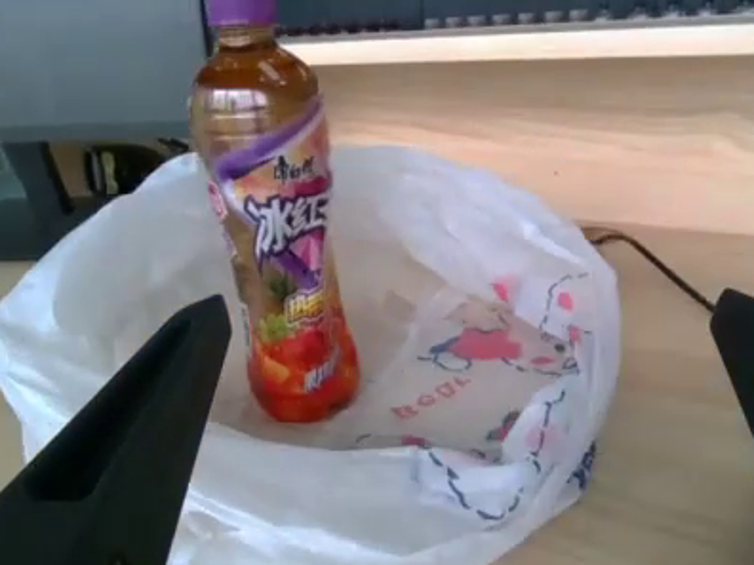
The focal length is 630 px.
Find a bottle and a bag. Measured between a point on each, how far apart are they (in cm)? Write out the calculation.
Bottle: pixel (261, 137), depth ~ 28.0 cm
Bag: pixel (353, 510), depth ~ 25.6 cm
Gap across the image ~ 16.7 cm
Depth gap = 28.0 - 25.6 = 2.4 cm
Total distance = sqrt(gap across the image**2 + depth gap**2) = sqrt(16.7**2 + 2.4**2) = 16.9 cm
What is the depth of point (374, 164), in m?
0.414
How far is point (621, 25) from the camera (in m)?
0.445
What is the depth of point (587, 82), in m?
0.554
